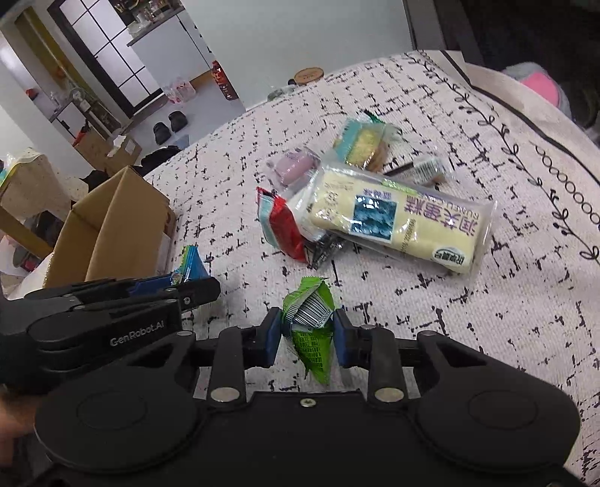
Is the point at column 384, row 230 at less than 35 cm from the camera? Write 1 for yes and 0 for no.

1

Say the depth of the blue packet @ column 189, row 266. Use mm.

197 mm

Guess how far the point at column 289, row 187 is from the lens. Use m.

0.260 m

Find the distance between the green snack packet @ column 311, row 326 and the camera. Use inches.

5.0 in

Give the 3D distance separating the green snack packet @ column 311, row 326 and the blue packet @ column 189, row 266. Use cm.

11.6 cm

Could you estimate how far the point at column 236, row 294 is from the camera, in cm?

23.7 cm

